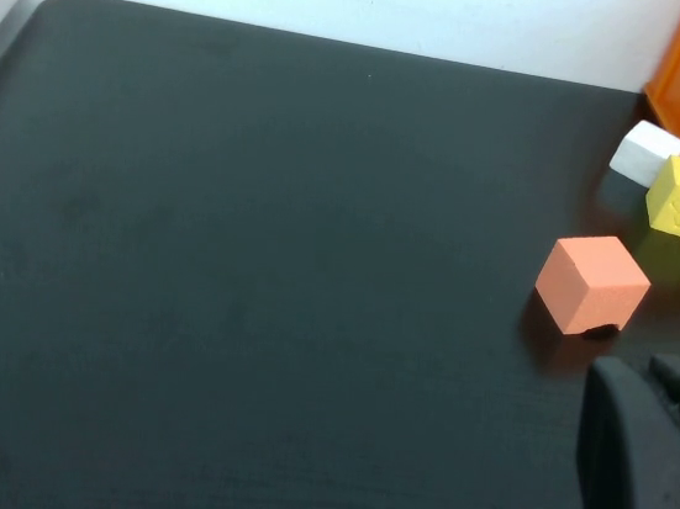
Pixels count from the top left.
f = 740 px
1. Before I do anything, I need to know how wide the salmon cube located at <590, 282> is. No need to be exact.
Just about 5 centimetres.
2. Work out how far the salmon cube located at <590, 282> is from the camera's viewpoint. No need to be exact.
Close to 39 centimetres.
